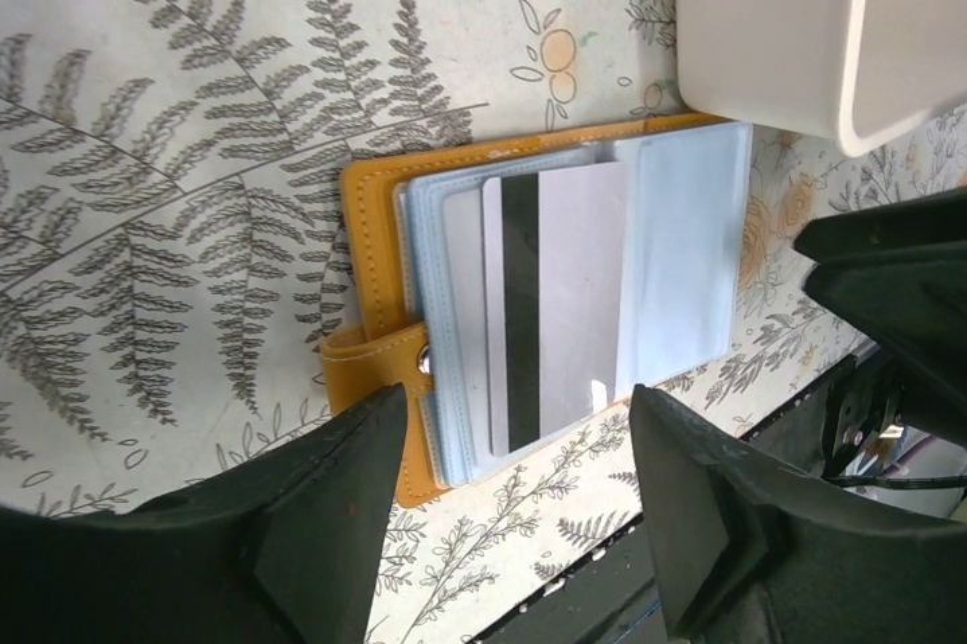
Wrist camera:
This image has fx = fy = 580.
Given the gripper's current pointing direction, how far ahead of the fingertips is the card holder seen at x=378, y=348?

0.2 in

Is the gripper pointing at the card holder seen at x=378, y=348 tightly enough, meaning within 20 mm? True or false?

False

